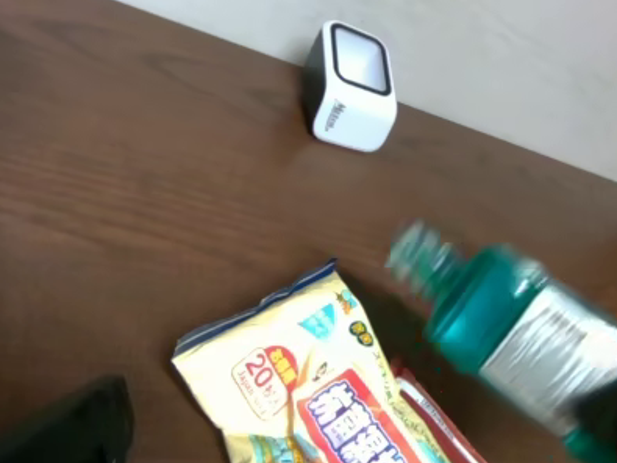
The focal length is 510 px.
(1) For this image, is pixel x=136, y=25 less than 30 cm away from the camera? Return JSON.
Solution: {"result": false}
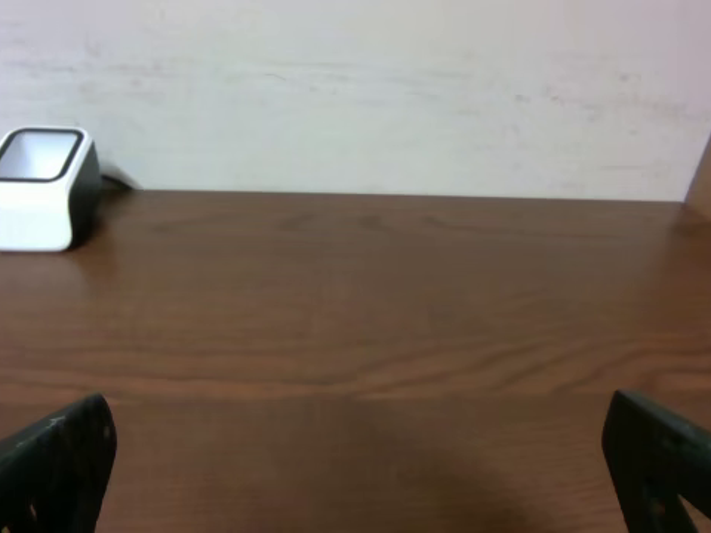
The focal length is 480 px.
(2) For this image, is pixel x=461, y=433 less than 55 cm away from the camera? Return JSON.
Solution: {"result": true}
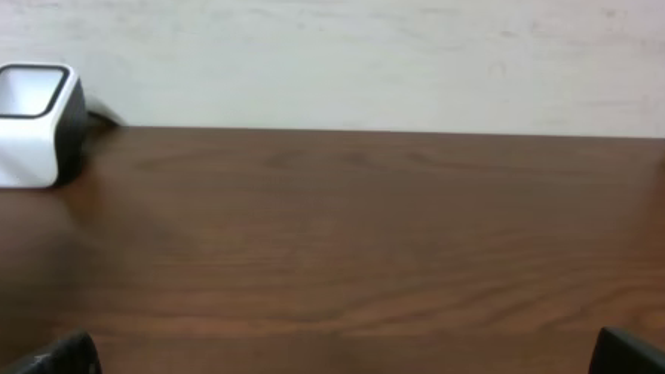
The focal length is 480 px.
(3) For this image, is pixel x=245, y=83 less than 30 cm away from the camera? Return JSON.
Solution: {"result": false}
